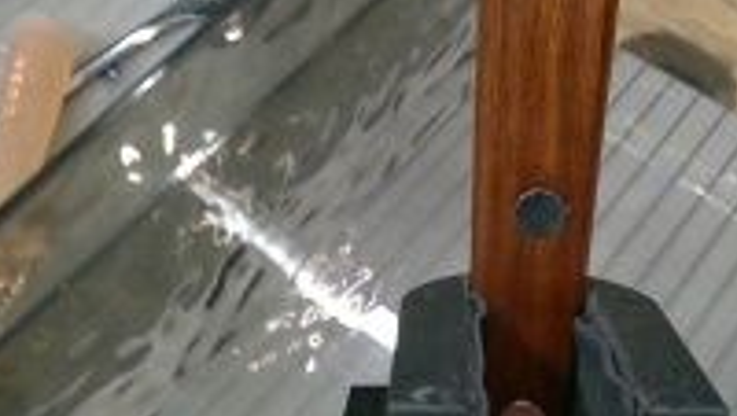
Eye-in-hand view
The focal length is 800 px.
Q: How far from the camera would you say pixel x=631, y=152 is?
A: 24.6 cm
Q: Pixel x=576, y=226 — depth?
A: 8.4 cm
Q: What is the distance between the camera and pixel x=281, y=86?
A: 19.7 cm
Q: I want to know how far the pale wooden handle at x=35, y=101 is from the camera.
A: 25.8 cm
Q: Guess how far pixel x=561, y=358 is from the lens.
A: 8.8 cm
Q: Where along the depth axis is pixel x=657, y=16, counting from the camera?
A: 26.5 cm
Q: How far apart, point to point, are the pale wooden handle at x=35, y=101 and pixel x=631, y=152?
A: 18.4 cm
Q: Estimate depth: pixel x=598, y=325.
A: 8.5 cm
